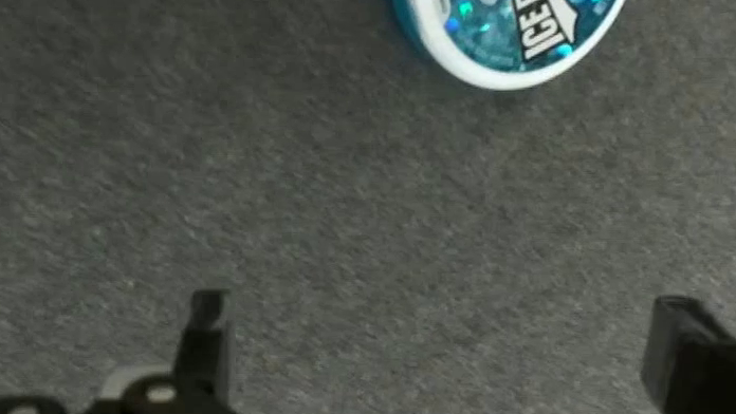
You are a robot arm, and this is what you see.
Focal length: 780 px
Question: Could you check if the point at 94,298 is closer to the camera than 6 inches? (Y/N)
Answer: N.

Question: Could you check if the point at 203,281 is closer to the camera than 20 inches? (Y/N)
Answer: Y.

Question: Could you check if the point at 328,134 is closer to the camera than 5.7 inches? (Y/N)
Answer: N.

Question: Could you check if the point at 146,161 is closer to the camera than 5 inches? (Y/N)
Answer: N.

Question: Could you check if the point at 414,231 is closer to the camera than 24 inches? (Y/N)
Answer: Y.

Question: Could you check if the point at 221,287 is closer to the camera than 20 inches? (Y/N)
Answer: Y.

